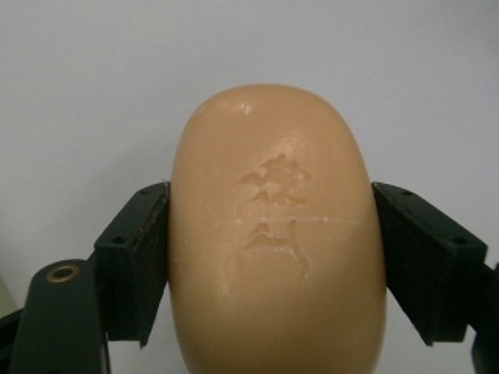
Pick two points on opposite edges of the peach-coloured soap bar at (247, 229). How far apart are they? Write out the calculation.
Physical span ≈ 5.1 cm
Endpoints: (170, 229), (378, 229)
Span in pixels = 378 - 170 = 208 px
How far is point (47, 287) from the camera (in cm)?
6.1
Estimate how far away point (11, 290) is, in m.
0.158
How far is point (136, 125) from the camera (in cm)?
19.8
